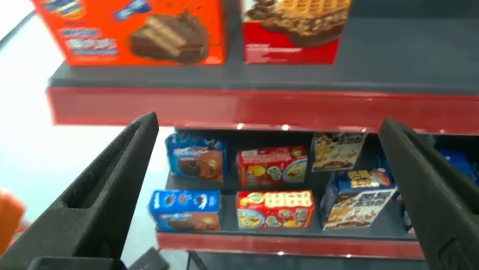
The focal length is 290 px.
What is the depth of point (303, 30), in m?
0.27
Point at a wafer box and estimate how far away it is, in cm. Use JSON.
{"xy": [298, 20], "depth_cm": 26.4}
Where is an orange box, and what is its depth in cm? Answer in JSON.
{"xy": [137, 20], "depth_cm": 26.5}
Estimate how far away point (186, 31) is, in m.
0.27
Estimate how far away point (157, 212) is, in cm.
53.6
